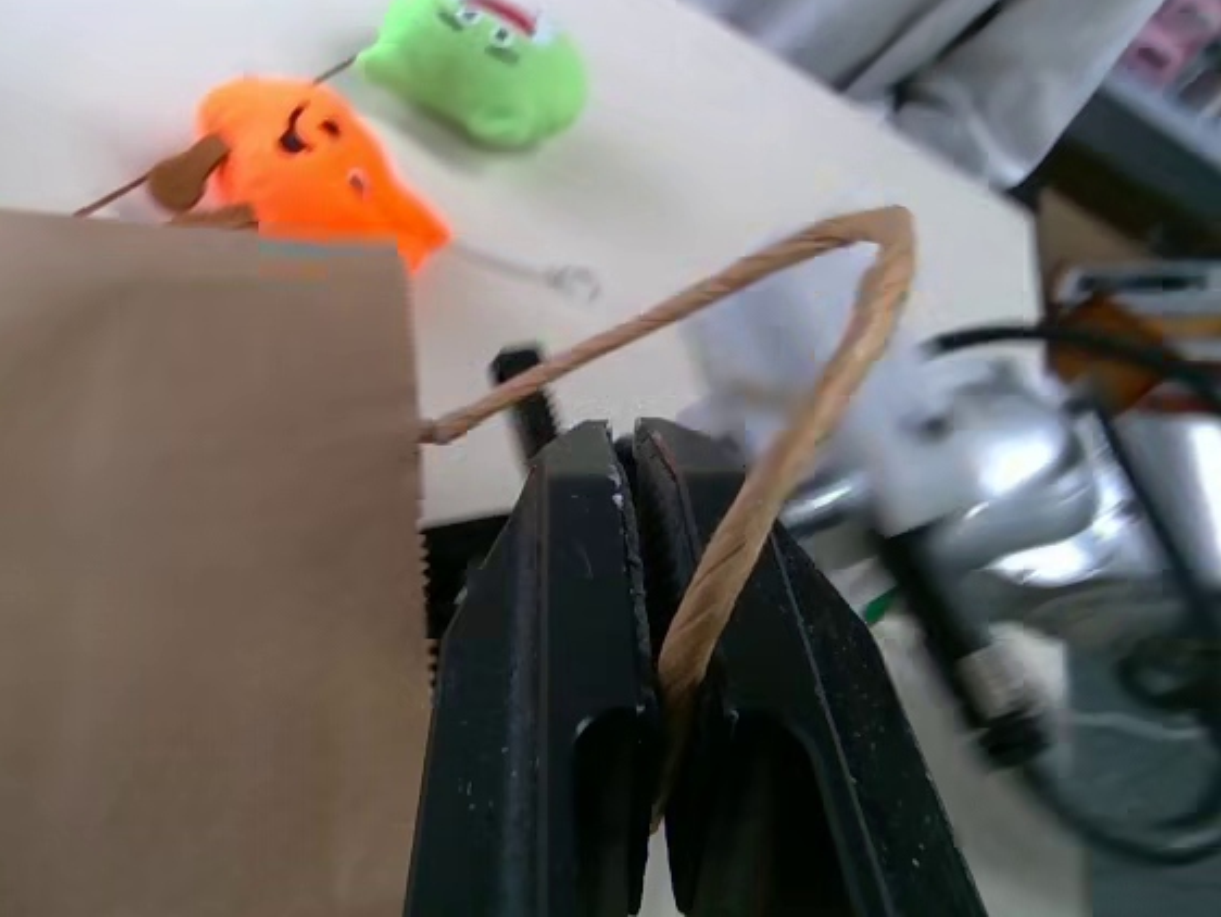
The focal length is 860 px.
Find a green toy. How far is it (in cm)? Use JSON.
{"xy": [472, 57], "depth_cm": 35.9}
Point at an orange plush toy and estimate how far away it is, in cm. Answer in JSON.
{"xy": [287, 155], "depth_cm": 26.8}
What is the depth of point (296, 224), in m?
0.267
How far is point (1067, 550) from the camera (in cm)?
20.9
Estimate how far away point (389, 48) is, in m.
0.360
